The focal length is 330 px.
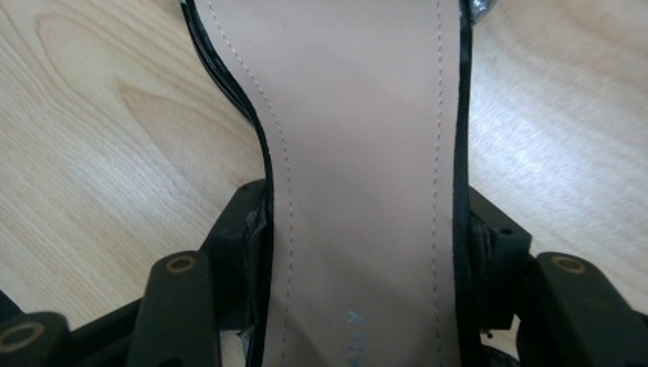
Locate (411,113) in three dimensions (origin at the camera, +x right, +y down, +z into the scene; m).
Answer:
(0.022, -0.017, 0.080)

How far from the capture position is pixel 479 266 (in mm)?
72

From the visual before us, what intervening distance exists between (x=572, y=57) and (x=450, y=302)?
87mm

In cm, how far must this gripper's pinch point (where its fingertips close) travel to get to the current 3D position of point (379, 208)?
3.5

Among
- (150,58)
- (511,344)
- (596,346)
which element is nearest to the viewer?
(596,346)

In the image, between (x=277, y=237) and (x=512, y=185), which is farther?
(x=512, y=185)

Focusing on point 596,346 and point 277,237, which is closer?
point 596,346

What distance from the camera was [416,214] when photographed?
7.7 centimetres

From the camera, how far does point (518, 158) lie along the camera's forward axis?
107 mm

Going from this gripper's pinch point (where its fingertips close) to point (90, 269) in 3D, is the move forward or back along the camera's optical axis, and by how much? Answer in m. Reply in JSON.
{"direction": "forward", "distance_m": 0.019}

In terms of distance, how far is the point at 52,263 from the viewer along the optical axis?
0.437 feet

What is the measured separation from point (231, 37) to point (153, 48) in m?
0.054

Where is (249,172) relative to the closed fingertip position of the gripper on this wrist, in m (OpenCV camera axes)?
(-0.035, -0.012, 0.007)

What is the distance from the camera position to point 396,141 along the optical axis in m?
0.080

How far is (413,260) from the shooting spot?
0.075 metres

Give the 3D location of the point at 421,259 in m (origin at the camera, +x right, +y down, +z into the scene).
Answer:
(0.022, 0.017, 0.075)

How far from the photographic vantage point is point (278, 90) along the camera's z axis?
0.082 m

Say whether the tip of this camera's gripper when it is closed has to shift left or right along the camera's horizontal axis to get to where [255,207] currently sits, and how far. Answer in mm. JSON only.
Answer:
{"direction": "left", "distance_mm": 25}

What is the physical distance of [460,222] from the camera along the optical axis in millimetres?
76

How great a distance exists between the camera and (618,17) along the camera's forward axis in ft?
0.329

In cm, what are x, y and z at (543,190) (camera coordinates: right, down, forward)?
(7.2, 0.2, 10.7)

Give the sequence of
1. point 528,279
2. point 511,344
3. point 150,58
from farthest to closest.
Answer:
point 150,58
point 511,344
point 528,279

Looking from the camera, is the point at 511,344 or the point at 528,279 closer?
the point at 528,279

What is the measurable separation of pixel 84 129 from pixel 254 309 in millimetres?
103

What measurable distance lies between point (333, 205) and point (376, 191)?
0.035ft

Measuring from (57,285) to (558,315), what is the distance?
0.168 meters

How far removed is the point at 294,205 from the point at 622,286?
0.364 ft
